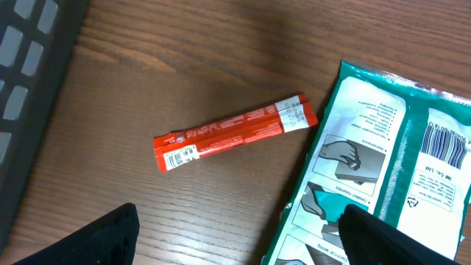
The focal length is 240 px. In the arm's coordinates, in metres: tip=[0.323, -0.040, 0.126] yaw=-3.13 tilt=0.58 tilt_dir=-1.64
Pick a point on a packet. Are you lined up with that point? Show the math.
Packet: pixel (182, 146)
Spot straight below the gripper: (228, 184)
Offset right in the picture ≈ -0.044 m
Offset up in the picture ≈ 0.036 m
Picture right, in the arm's axes = (cos(yaw), sin(yaw)) = (cos(-3.13), sin(-3.13)) = (-1.000, -0.012)
Picture up, in the arm's axes = (-sin(yaw), cos(yaw)) = (0.012, -1.000)
Move = offset right × picture right + offset up × picture up = -0.044 × (-1.000, -0.012) + 0.036 × (0.012, -1.000) = (0.044, -0.035) m
New position = tip + move = (0.323, -0.040) + (0.044, -0.035) = (0.367, -0.075) m
Length of the move = √(0.044² + (-0.035)²) = 0.056 m
Lined up (within 0.02 m)? 0.056 ≥ 0.02, so no
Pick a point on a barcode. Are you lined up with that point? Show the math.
Barcode: pixel (444, 144)
Spot straight below the gripper: (228, 184)
Offset right in the picture ≈ 0.183 m
Offset up in the picture ≈ 0.038 m
Picture right, in the arm's axes = (cos(yaw), sin(yaw)) = (cos(-3.13), sin(-3.13)) = (-1.000, -0.012)
Picture up, in the arm's axes = (-sin(yaw), cos(yaw)) = (0.012, -1.000)
Move = offset right × picture right + offset up × picture up = 0.183 × (-1.000, -0.012) + 0.038 × (0.012, -1.000) = (-0.183, -0.040) m
New position = tip + move = (0.323, -0.040) + (-0.183, -0.040) = (0.140, -0.080) m
Length of the move = √((-0.183)² + (-0.040)²) = 0.187 m
Lined up (within 0.02 m)? 0.187 ≥ 0.02, so no
